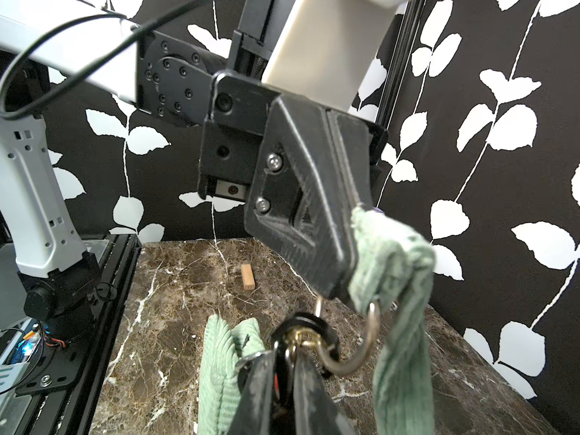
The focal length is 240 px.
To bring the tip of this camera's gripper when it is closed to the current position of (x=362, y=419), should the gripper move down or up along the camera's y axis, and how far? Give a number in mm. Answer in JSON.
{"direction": "down", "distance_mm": 238}

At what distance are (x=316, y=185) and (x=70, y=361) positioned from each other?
0.502 m

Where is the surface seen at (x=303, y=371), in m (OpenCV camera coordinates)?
(0.004, 0.046, 0.077)

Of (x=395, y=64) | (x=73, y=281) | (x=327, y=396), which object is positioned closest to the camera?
(x=327, y=396)

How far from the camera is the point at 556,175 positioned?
1.377 feet

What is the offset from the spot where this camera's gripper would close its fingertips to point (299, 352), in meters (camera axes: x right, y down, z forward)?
(0.006, -0.008, -0.007)

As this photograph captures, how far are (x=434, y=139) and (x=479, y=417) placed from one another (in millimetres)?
535

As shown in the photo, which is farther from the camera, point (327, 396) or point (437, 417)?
point (437, 417)

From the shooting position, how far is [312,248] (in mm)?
80

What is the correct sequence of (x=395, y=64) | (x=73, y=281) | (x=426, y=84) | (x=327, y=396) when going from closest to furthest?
1. (x=327, y=396)
2. (x=73, y=281)
3. (x=426, y=84)
4. (x=395, y=64)

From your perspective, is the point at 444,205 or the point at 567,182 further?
the point at 444,205

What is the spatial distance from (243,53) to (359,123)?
0.111 metres

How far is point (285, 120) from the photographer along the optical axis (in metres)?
0.095

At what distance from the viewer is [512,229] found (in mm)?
475

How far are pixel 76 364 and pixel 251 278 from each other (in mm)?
341

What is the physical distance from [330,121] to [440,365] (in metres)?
0.562

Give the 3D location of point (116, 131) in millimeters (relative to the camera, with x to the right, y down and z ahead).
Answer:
(-425, -194, 581)

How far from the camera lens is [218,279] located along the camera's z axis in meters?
0.581

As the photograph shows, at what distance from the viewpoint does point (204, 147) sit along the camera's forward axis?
0.115 metres

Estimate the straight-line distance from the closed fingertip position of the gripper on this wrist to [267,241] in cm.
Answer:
4.6

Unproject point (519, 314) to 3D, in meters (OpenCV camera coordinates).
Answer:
(0.427, 0.168, 0.467)

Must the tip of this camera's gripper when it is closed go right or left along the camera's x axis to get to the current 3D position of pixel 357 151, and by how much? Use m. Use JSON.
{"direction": "right", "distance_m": 0.028}

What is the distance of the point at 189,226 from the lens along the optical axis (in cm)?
73.3

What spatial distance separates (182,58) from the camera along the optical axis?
0.533ft

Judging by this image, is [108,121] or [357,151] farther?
[108,121]

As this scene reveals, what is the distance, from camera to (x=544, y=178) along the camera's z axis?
1.423ft

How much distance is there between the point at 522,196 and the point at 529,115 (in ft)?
0.438
